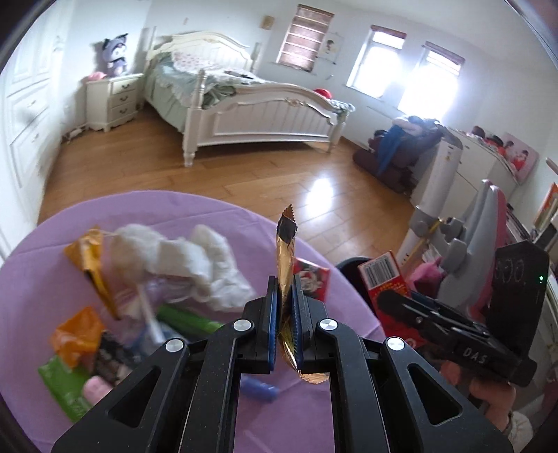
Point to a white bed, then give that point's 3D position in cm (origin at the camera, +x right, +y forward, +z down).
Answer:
[244,108], at (-26.3, 139.6, -92.8)

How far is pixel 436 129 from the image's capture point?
1.713m

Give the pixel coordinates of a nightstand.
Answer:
(113, 99)

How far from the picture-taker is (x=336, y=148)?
9.112 feet

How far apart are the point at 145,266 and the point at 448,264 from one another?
2.071 feet

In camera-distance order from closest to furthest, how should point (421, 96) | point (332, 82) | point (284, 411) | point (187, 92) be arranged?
point (284, 411)
point (187, 92)
point (421, 96)
point (332, 82)

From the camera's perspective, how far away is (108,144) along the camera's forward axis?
138.8cm

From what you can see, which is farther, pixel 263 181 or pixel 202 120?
pixel 263 181

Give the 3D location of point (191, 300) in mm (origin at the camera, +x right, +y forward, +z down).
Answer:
(-86, 191, 65)

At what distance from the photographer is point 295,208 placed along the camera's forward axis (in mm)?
1374

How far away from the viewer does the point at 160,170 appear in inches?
50.70

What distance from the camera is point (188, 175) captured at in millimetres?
1324

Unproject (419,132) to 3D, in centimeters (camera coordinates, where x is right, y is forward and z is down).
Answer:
(156.5, 184.7, -113.4)

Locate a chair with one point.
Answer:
[478, 240]

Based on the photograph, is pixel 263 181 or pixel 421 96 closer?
pixel 263 181

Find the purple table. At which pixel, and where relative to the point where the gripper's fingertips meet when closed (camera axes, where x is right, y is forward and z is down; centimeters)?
(195, 213), offset (-12.2, 16.5, -6.4)

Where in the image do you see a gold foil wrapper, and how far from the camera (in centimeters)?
[287, 244], 10.9 centimeters

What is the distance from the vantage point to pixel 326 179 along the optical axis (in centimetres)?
186.6

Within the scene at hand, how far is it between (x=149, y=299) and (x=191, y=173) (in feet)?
4.467

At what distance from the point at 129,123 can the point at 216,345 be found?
8.966ft

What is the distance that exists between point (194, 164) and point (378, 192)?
1814 millimetres

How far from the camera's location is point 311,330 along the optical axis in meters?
0.074
